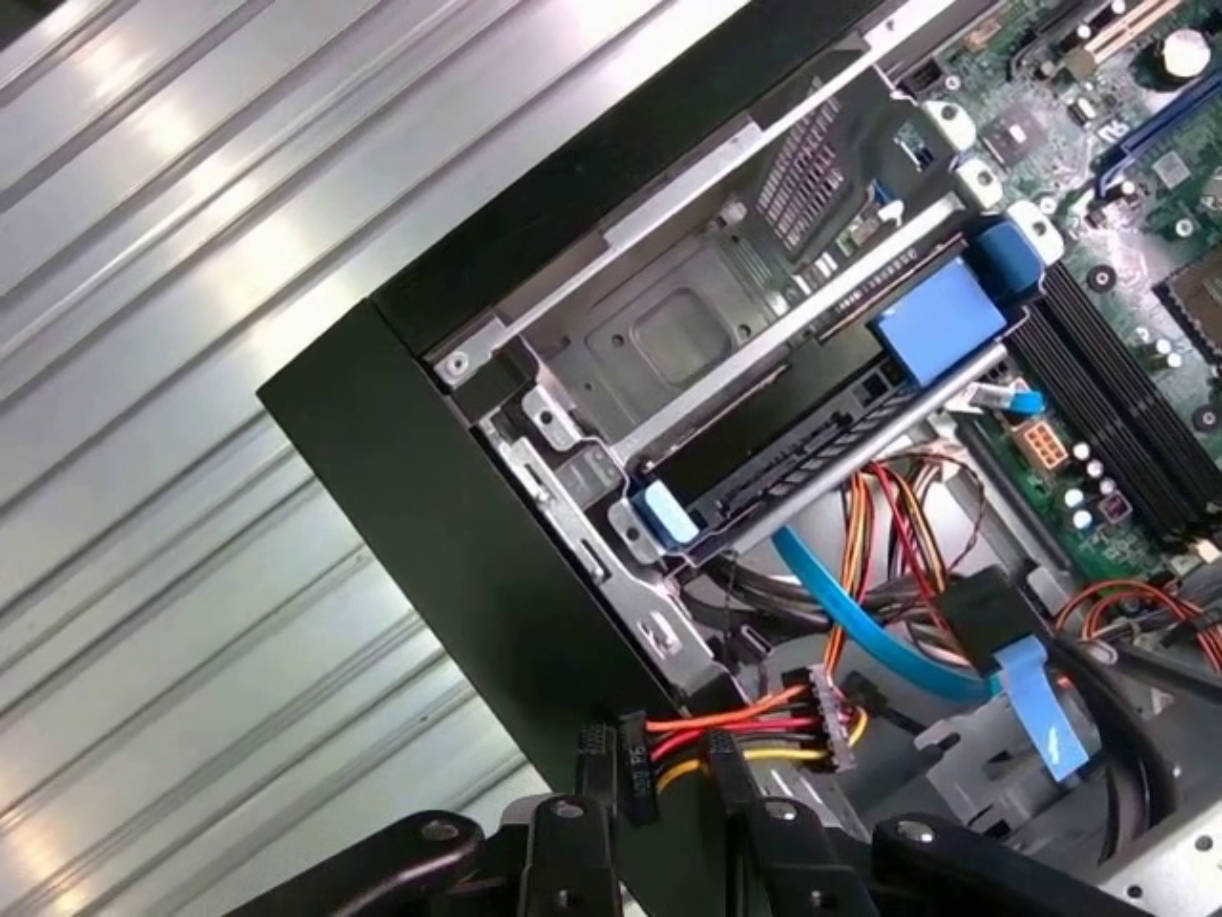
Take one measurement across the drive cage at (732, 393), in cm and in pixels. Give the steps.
True span ≈ 14.0 cm
Edges: (550, 533), (1000, 187)
Span in pixels = √((1000 − 550)² + (533 − 187)²) = 568 px
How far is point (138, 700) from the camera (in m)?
0.36
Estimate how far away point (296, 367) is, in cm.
17.8
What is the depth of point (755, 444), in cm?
19.4
